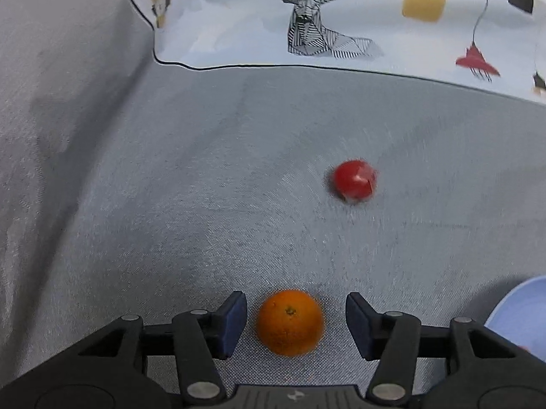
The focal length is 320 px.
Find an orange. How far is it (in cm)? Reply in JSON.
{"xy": [289, 321], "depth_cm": 16.2}
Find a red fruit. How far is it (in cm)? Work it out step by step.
Location: (355, 180)
Edge pixels: (330, 180), (376, 180)
Size in pixels = 376 - 330 = 46 px
Physical size ≈ 3.4 cm
Depth = focal length * physical size / size in pixels = 320 * 3.4 / 46 = 23.7 cm
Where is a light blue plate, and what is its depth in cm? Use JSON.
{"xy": [536, 308], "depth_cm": 18.6}
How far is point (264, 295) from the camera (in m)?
0.192
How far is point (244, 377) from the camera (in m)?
0.165
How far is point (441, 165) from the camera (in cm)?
26.4
